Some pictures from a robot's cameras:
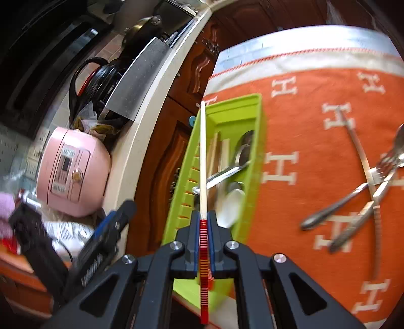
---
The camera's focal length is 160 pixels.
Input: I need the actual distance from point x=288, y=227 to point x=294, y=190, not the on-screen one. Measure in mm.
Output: 46 mm
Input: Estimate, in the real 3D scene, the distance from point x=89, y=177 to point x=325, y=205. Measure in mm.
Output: 446 mm
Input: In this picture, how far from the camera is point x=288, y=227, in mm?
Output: 155 mm
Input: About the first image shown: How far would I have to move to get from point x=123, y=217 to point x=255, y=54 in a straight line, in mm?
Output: 426 mm
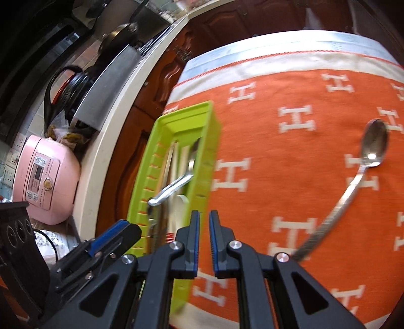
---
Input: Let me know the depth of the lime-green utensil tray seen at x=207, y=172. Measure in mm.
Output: 197 mm
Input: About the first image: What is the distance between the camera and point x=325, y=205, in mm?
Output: 132 mm
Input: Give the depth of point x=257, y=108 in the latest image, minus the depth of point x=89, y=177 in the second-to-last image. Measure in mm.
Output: -93 mm
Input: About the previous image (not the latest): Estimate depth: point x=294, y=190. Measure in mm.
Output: 164 mm
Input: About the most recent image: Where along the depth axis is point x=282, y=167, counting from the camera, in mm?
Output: 164 mm
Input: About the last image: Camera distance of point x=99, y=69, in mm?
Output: 547 mm
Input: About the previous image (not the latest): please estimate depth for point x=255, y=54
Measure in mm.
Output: 280 mm
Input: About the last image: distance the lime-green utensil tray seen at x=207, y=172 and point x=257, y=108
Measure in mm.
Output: 123 mm
